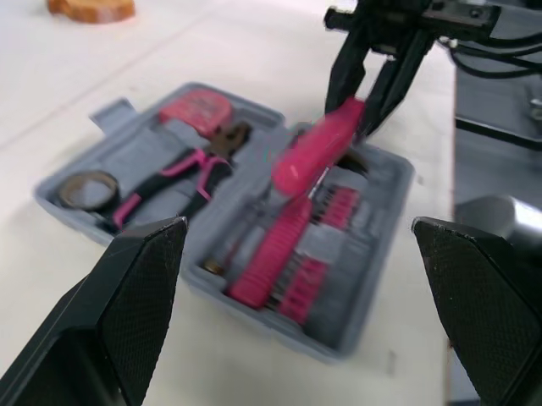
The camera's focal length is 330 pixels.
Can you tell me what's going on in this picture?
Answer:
A black robot gripper holds a pink object over an open grey case of pink and black tools on a pale tabletop.
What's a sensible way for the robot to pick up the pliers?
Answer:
Grip them by the handles.
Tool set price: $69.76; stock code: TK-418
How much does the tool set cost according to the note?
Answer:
$69.76
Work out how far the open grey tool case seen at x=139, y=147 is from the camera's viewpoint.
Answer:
0.296 metres.
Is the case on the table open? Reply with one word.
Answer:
Yes
